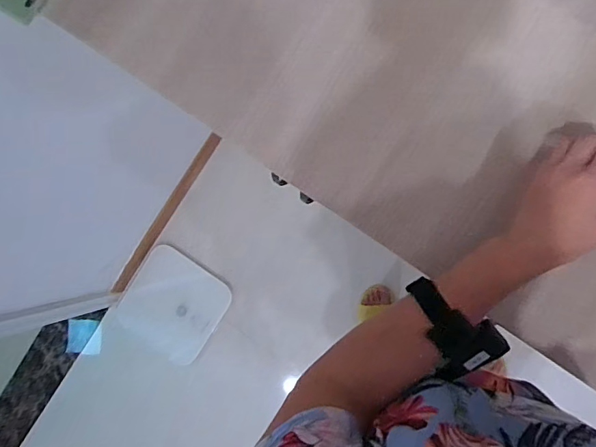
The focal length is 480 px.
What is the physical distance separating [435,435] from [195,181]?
1271 millimetres

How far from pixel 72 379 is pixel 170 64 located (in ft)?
4.676

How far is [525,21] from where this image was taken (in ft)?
1.693

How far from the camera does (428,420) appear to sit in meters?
0.362

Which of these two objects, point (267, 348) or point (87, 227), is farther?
point (267, 348)

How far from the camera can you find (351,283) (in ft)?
4.842

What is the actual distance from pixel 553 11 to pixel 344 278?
3.456ft

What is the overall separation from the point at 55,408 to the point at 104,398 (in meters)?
0.169

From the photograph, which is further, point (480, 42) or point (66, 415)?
point (66, 415)

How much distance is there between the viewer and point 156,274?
153.9 centimetres

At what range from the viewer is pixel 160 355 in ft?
5.243

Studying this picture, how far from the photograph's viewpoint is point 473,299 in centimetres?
41.8

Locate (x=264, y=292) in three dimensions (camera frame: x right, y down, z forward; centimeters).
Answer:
(-10.5, 21.8, 152.1)

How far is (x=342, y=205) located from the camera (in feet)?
1.793

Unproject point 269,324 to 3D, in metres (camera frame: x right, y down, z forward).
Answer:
(-0.090, 0.321, 1.528)

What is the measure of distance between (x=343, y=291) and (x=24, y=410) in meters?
1.168

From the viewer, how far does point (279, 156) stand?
0.554 metres

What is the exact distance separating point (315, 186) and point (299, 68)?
0.454 ft

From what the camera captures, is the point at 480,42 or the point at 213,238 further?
the point at 213,238

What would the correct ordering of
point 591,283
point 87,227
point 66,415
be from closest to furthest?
point 591,283 < point 87,227 < point 66,415

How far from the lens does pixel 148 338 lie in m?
1.581

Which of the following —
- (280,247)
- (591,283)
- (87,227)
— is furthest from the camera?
(280,247)

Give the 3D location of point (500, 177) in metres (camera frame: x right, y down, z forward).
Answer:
(0.220, -0.050, 0.522)
